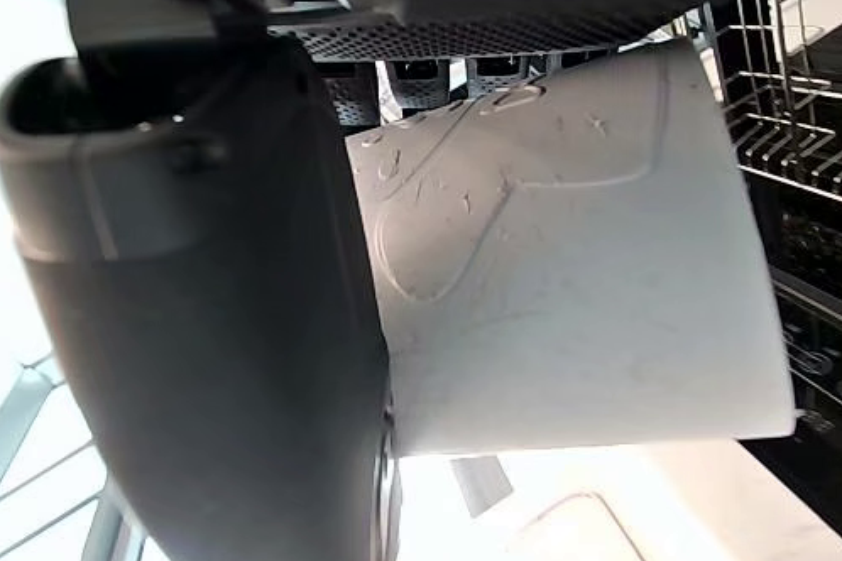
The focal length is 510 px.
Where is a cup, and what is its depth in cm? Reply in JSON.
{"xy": [579, 271], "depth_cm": 8.1}
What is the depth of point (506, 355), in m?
0.081
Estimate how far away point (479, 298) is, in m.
0.083
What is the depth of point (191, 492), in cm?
5.5
